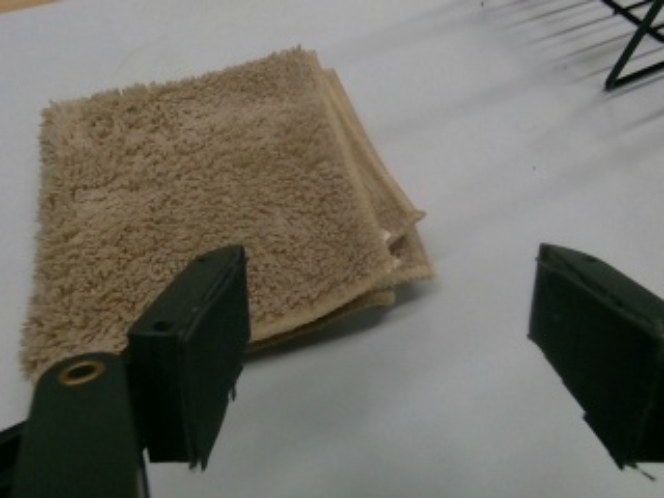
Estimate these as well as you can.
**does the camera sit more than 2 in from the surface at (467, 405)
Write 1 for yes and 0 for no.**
1

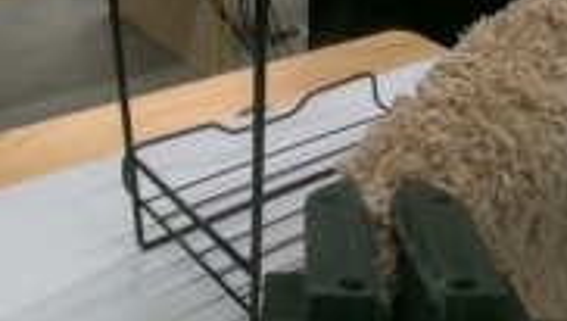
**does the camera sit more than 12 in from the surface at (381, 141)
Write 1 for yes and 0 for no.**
0

